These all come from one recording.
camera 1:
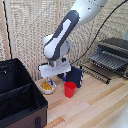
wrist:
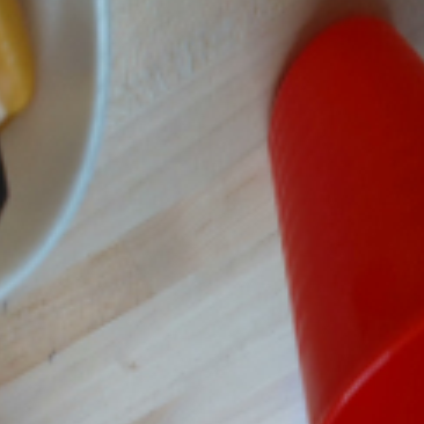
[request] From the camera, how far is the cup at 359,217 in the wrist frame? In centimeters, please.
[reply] 10.3 cm
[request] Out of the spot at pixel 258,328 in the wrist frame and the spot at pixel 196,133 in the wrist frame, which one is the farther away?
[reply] the spot at pixel 258,328 in the wrist frame
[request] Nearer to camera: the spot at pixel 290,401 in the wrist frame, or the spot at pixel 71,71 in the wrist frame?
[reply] the spot at pixel 71,71 in the wrist frame
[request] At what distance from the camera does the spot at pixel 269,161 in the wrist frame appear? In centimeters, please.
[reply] 17.1 cm
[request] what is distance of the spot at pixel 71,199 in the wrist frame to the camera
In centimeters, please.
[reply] 9.3 cm
